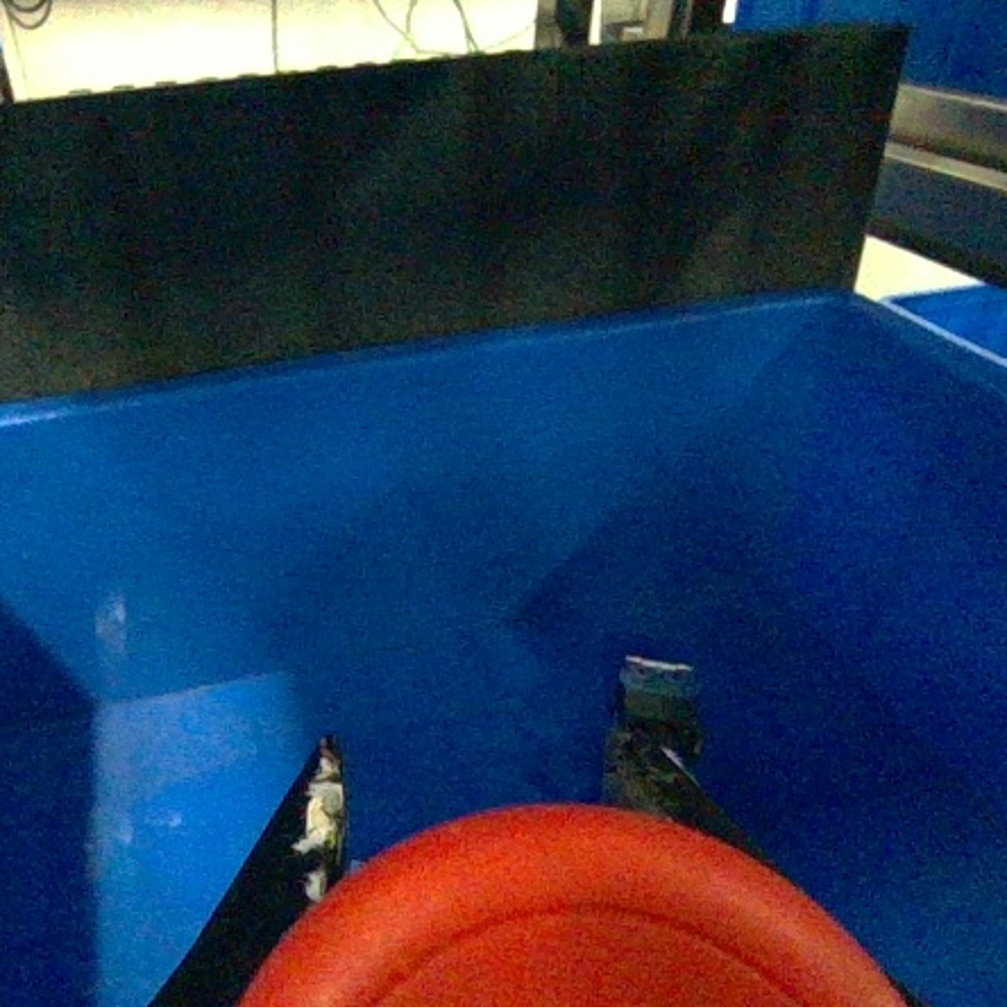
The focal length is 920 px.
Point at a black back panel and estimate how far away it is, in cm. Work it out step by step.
Position in the image: (311, 212)
Endpoints: (298, 75), (327, 352)
Apparent span = sqrt((327 - 298)^2 + (352 - 75)^2) = 279 px
True span: about 10.9 cm
Distance from the camera = focal length * true span / apparent span = 920 * 10.9 / 279 = 35.9 cm
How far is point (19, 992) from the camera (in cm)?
34.8
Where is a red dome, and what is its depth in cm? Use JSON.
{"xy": [581, 946], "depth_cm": 6.6}
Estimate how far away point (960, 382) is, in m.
0.38
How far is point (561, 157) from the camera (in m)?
0.39
